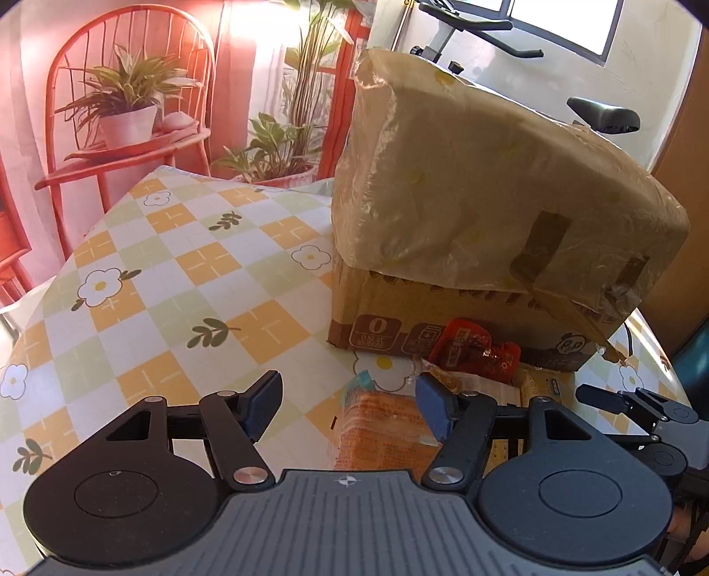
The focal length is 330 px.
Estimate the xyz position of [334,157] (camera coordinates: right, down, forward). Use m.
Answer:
(-0.060, -0.509, 1.078)

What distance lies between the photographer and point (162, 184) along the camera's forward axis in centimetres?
42.7

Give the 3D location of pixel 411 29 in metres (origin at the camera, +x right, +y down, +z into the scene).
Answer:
(0.279, -1.272, 1.135)

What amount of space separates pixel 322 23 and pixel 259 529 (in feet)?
3.35

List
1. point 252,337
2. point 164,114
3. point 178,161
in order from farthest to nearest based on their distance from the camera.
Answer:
point 178,161 → point 164,114 → point 252,337

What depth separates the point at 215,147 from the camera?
0.75 m

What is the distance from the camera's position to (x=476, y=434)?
0.08 metres

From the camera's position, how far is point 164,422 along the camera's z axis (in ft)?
0.25

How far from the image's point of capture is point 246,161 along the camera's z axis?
2.805ft

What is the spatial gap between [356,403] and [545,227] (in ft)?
0.56

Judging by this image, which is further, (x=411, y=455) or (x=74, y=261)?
(x=74, y=261)

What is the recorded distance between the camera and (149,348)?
0.25 metres

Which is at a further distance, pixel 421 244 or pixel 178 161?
pixel 178 161

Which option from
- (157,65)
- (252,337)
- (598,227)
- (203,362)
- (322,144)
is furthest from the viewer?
(322,144)

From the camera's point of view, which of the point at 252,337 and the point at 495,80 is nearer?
the point at 252,337

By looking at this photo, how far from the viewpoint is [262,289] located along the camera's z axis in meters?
0.32

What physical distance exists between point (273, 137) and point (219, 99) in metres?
0.23

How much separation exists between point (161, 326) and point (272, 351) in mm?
107

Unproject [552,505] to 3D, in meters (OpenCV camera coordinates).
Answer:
(0.038, 0.038, 0.046)

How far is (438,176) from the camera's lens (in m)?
0.17

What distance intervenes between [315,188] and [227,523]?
116.4 centimetres

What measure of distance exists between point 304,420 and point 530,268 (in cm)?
20.0

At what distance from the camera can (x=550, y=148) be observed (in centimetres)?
14.5
